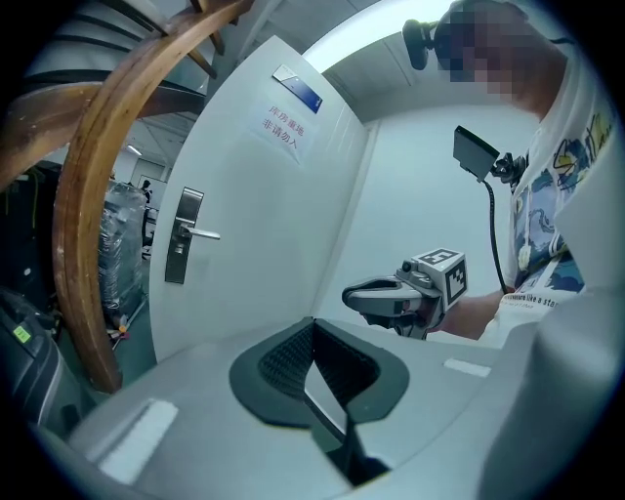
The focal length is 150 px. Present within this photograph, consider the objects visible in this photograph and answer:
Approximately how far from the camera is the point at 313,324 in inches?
3.98

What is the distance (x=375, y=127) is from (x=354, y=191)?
538 millimetres

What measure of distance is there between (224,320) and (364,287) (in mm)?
627

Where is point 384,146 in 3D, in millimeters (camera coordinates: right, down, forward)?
(459, -648, 776)

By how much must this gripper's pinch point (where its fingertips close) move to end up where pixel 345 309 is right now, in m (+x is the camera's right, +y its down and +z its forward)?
(0.180, 0.291, 0.681)

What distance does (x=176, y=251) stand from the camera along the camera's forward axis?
1.255 ft

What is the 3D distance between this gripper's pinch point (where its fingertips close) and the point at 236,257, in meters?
0.520

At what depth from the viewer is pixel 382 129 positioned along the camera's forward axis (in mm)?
793

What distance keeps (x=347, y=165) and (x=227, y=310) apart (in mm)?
977

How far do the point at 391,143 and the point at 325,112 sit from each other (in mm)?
457

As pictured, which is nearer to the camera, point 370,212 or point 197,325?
point 197,325

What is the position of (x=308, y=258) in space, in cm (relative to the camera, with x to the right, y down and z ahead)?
(-2.1, 5.2, 77.3)

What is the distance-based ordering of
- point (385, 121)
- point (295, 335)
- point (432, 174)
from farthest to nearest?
point (385, 121) > point (432, 174) > point (295, 335)

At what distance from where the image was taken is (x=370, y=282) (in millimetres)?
225

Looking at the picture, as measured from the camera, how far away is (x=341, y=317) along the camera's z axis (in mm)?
795

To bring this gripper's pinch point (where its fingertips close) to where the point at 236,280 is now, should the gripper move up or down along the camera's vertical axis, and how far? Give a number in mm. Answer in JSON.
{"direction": "down", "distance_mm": 78}

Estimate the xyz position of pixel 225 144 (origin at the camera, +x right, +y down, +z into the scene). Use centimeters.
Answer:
(-29.4, -35.4, 39.4)

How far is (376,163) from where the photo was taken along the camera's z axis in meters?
0.798

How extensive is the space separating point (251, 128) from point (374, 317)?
667mm

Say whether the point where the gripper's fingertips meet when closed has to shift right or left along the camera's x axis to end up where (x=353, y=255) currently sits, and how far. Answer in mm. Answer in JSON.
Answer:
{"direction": "right", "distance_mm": 223}

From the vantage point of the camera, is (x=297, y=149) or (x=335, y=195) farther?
(x=335, y=195)

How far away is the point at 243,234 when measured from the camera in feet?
1.740

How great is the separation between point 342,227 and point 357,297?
0.748 meters

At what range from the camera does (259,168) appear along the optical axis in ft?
1.631

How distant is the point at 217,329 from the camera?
536 mm

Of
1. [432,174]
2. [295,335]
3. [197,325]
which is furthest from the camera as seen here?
[432,174]

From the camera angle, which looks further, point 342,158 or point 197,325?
point 342,158
